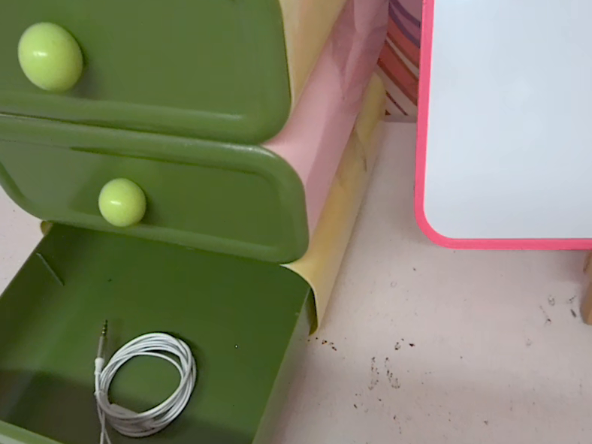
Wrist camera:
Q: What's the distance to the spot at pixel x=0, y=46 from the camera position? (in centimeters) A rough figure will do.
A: Approx. 23 cm
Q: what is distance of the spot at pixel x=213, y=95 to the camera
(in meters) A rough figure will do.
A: Approx. 0.21 m
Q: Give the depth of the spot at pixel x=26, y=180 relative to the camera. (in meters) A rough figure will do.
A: Approx. 0.30 m
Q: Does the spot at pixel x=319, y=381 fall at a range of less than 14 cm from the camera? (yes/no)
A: No
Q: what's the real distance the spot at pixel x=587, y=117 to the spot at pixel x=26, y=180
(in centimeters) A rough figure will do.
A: Approx. 32 cm
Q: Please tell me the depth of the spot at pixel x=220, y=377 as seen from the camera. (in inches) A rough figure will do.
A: Approx. 12 in
